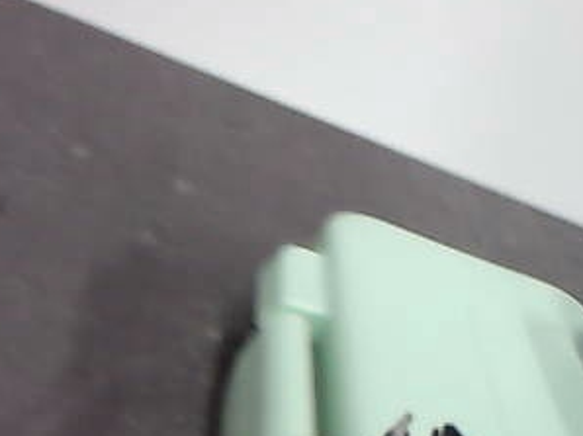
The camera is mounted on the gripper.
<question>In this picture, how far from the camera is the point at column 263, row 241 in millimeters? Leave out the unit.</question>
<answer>551</answer>
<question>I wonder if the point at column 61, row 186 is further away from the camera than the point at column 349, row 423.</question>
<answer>yep</answer>
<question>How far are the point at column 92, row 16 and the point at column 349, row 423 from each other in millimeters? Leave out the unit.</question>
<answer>489</answer>
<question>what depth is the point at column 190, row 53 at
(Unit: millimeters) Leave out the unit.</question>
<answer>740</answer>
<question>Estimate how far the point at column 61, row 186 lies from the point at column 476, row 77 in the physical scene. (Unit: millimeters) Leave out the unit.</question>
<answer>395</answer>
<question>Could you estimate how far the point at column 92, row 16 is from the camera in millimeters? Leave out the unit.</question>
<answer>717</answer>
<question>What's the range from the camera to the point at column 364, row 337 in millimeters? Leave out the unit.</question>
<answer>358</answer>
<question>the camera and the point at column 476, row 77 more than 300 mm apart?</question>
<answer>yep</answer>
